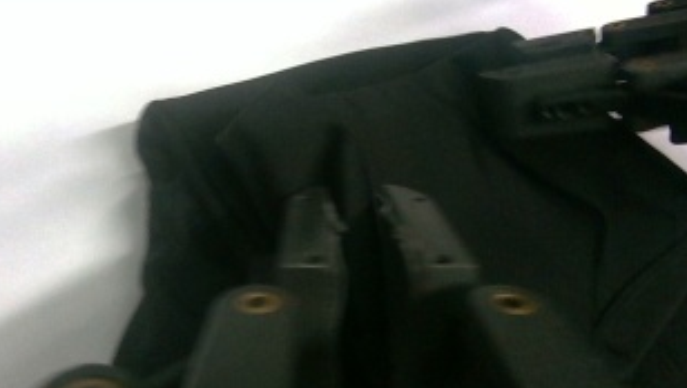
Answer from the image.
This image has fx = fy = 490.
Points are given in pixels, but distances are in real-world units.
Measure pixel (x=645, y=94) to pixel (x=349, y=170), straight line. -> 10.5 cm
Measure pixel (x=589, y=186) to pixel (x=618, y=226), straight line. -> 1.8 cm
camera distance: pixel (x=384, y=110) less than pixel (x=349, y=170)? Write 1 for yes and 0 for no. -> 0
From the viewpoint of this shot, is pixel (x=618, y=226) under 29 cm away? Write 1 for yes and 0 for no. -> 1
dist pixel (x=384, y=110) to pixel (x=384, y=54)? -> 2.6 cm
